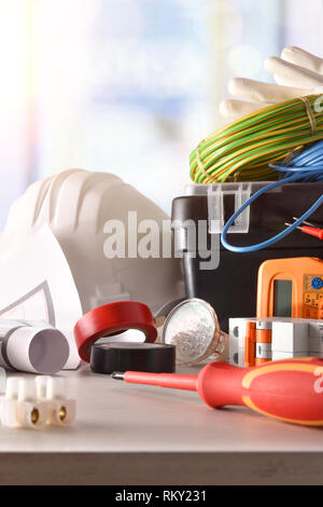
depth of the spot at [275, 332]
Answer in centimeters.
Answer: 70.4 cm
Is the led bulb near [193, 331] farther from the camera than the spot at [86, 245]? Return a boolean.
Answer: False
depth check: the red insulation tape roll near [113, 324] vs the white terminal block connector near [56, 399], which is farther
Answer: The red insulation tape roll
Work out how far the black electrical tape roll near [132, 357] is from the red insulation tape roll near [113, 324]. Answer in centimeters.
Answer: 5.4 cm
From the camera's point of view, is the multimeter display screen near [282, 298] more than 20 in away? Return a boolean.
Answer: True
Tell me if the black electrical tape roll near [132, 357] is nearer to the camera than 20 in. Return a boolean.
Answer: False
